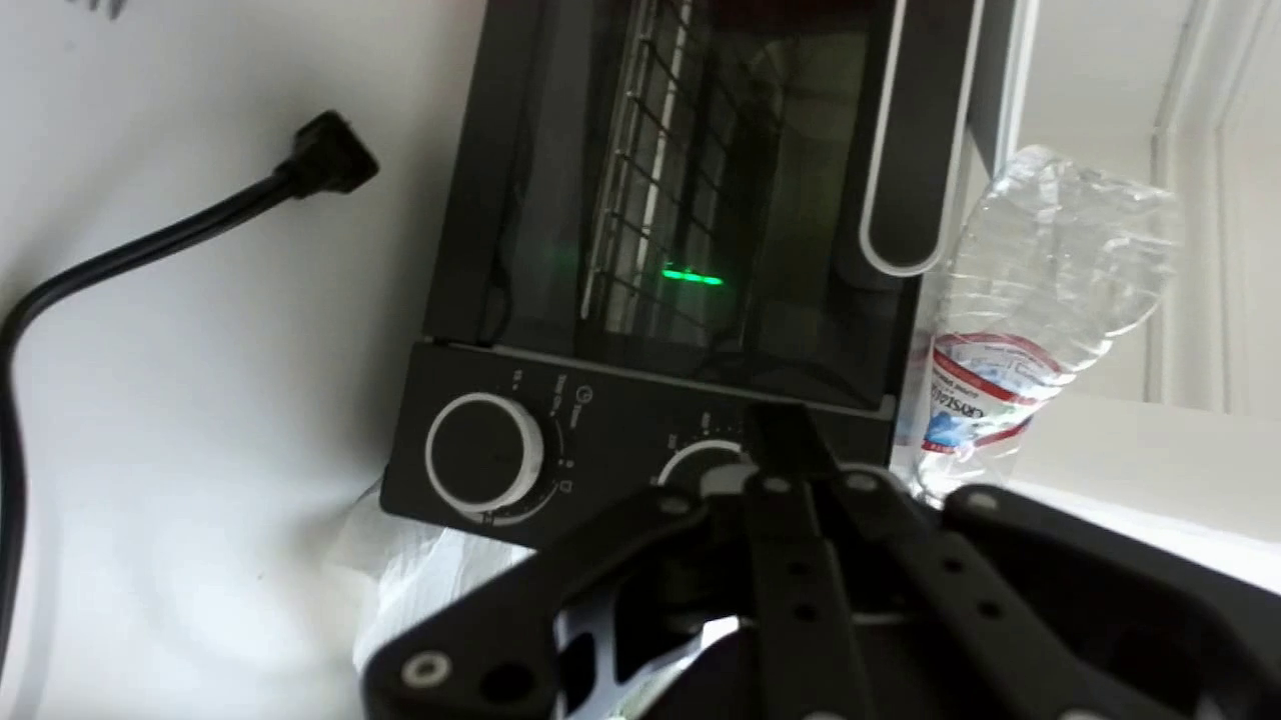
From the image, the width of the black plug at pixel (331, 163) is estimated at 1.0 in.
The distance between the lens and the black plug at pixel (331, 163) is 9.3 in.
